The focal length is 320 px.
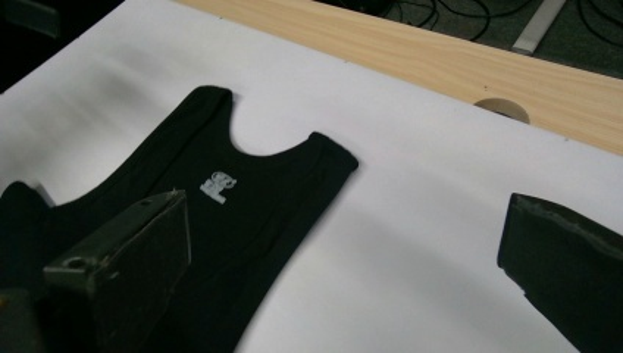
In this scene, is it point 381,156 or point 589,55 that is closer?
point 381,156

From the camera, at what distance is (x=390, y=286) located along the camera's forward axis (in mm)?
209

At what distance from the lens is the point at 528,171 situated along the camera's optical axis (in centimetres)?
22.7

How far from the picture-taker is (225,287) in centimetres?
22.9

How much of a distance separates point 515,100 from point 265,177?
9.19 inches

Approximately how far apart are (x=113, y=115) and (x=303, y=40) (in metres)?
0.239

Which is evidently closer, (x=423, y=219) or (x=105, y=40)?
(x=423, y=219)

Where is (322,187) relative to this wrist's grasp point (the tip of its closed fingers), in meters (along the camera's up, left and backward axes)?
(-0.002, 0.000, -0.139)

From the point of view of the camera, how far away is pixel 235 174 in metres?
0.279

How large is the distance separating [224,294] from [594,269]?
0.213 meters

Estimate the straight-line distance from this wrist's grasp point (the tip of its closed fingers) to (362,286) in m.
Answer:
0.123

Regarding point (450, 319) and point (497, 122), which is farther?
point (497, 122)

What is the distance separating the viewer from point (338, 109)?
0.967 feet

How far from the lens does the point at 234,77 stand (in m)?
0.350

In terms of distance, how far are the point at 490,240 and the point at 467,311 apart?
0.160ft

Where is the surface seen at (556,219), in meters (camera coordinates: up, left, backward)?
(-0.009, -0.053, -0.069)

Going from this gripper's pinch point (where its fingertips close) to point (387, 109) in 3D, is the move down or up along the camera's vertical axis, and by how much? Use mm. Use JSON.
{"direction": "up", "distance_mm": 66}

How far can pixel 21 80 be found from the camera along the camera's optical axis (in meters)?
0.449

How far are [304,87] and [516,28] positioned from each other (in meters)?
1.306

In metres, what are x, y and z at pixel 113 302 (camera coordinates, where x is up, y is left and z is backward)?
(-0.023, 0.036, -0.057)

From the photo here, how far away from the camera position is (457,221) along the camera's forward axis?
0.221 metres

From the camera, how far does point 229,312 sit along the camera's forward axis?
21.9 centimetres

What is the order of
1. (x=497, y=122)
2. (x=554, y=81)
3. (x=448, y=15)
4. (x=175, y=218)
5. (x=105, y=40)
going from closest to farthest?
(x=175, y=218)
(x=497, y=122)
(x=554, y=81)
(x=105, y=40)
(x=448, y=15)

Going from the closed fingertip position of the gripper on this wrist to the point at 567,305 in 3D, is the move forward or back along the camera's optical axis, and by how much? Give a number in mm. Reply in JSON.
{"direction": "back", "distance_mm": 47}

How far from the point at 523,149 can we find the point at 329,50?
230 mm

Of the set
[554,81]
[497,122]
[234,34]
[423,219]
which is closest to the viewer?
[423,219]

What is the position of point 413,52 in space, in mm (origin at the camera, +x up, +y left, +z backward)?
(133, -110, -342)
